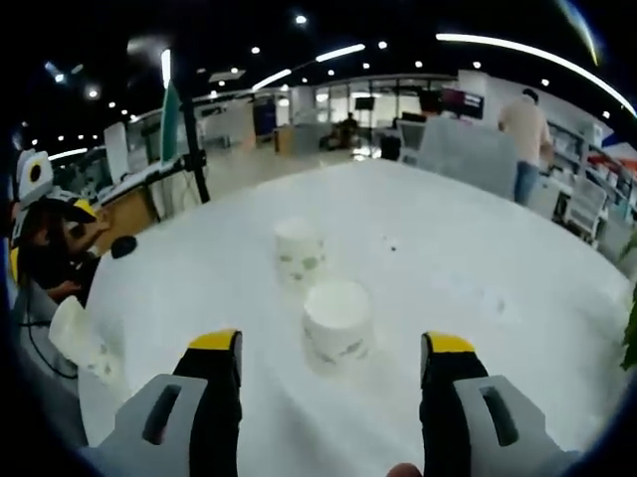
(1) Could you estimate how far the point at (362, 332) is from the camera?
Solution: 142 millimeters
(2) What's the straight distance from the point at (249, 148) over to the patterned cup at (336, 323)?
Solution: 5945 millimeters
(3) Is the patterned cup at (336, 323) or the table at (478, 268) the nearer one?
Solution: The patterned cup
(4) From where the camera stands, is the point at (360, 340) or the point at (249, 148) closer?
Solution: The point at (360, 340)
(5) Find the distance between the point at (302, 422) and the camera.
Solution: 130 millimeters
